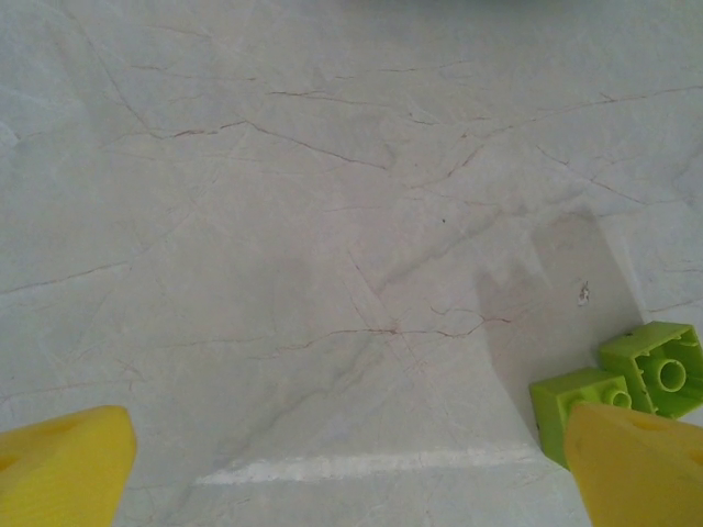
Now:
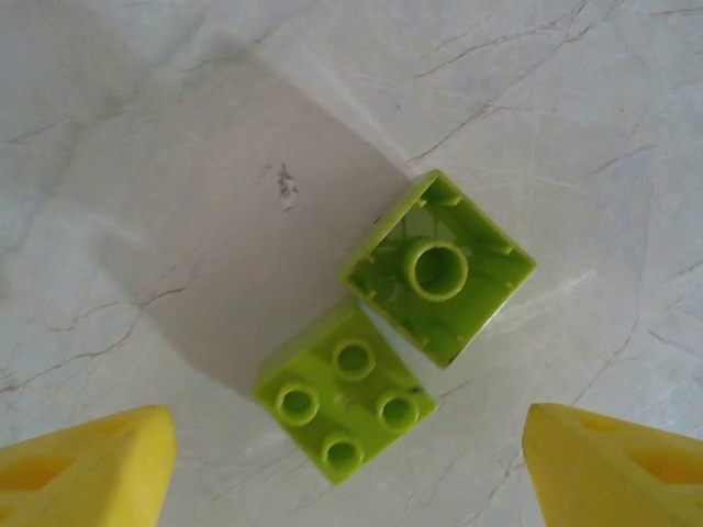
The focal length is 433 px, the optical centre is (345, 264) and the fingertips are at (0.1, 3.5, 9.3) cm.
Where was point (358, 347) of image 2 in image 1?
[624, 395]
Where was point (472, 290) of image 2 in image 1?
[679, 393]
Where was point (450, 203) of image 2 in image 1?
[688, 344]
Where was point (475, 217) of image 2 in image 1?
[697, 356]
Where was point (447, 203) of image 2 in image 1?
[684, 343]
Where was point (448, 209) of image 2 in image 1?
[681, 346]
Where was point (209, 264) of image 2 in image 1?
[529, 314]
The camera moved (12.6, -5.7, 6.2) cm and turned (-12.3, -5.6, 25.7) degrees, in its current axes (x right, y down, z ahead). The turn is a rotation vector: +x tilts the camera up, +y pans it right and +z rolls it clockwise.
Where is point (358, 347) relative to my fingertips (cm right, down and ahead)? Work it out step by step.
Same point in image 1: (624, 395)
Lens distortion: small
Corrected for the turn = (624, 395) rotated by (12.3, 5.6, -25.7) degrees = (695, 157)
Shift in x = 695 − 358 = 337 px
Pixels from centre = 695 − 345 = 350 px
Depth = (focal length × move right − pixels from centre × move ahead) ÷ shift = (433 × 12.6 − 350 × 6.2) ÷ 337 = (5455.8 − 2170) ÷ 337 = 3285.8 ÷ 337 = 9.8 cm
Right of the camera = (x − centre x) × depth ÷ focal length = (358 − 345) × 9.8 ÷ 433 = 0.3 cm
Down from the camera = (y − centre y) × depth ÷ focal length = (347 − 264) × 9.8 ÷ 433 = 1.9 cm
Offset = (right, down, depth) − fingertips = (0.3, 1.9, 9.8) − (0.1, 3.5, 9.3) = (0.2, -1.6, 0.5) cm
If I closed now, would that point be between the fingertips? maybe
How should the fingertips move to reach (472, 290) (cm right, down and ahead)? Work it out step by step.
Same point in image 1: (679, 393)
Lens distortion: small
Corrected for the turn = (679, 393) rotated by (12.3, 5.6, -25.7) degrees = (755, 128)
Shift in x = 755 − 472 = 283 px
Pixels from centre = 755 − 345 = 410 px
Depth = (focal length × move right − pixels from centre × move ahead) ÷ shift = (433 × 12.6 − 410 × 6.2) ÷ 283 = (5455.8 − 2542) ÷ 283 = 2913.8 ÷ 283 = 10.3 cm
Right of the camera = (x − centre x) × depth ÷ focal length = (472 − 345) × 10.3 ÷ 433 = 3.0 cm
Down from the camera = (y − centre y) × depth ÷ focal length = (290 − 264) × 10.3 ÷ 433 = 0.6 cm
Offset = (right, down, depth) − fingertips = (3.0, 0.6, 10.3) − (0.1, 3.5, 9.3) = (2.9, -2.9, 1.0) cm
If I closed now, would that point be between the fingertips? no
